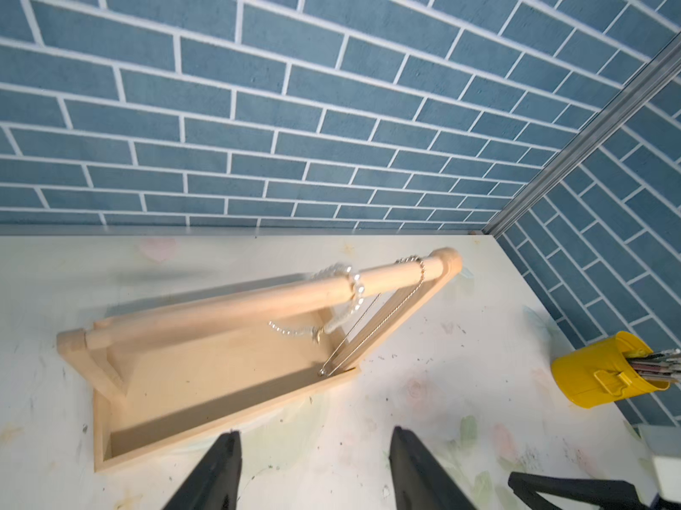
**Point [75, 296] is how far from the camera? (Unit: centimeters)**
Somewhere near 33.8 centimeters.

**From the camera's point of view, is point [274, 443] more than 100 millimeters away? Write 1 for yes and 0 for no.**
1

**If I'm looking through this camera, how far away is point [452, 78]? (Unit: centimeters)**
I'd estimate 44.9 centimeters.

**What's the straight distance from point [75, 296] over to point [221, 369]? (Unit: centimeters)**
About 20.9 centimeters.

